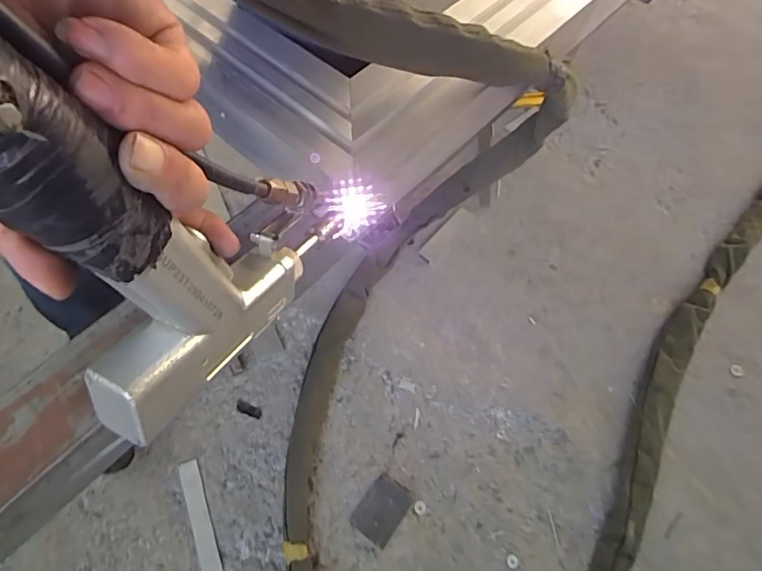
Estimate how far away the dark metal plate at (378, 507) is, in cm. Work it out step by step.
Edge pixels: (399, 483), (364, 535)
Physical size ~ 9.4 cm
Size in the image = sqrt((399 - 364)**2 + (535 - 483)**2) = 63 px
Focal length ~ 500 px
Distance = focal length * physical size / size in the image = 500 * 9.4 / 63 = 74.6 cm
